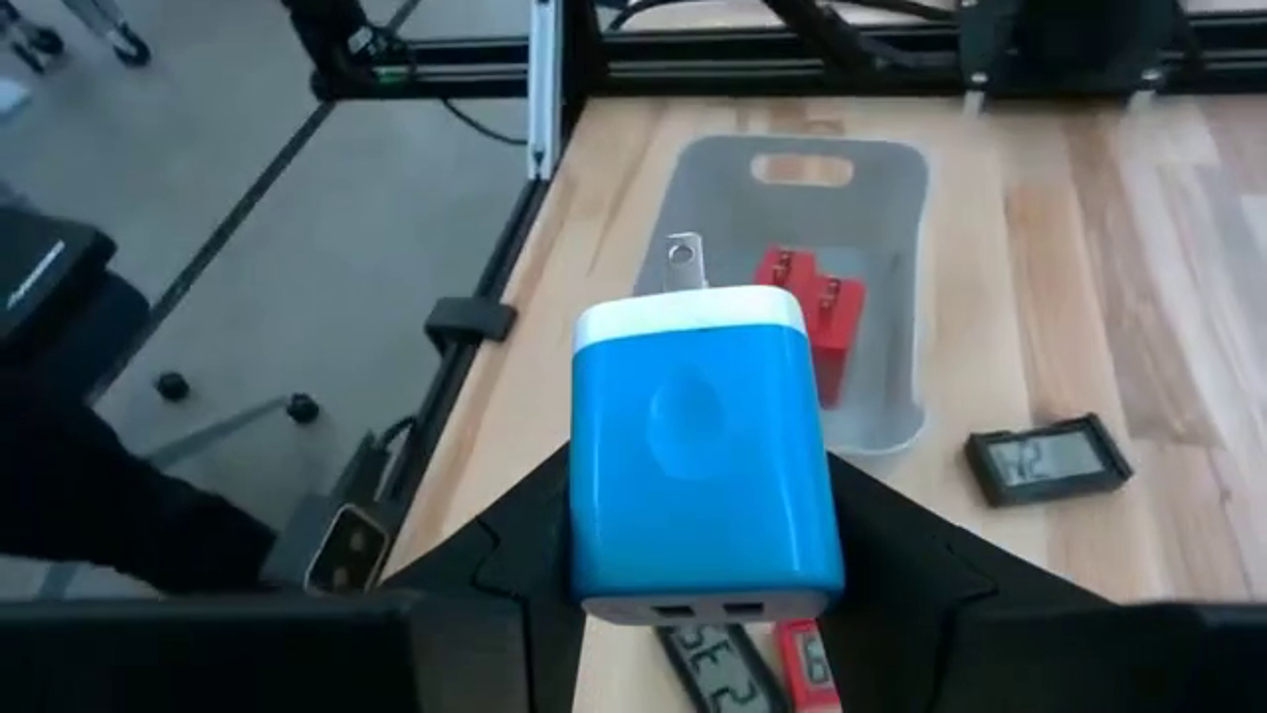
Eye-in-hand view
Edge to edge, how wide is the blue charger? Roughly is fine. 0.03 m
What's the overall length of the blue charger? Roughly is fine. 0.04 m
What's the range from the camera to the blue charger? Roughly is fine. 0.08 m
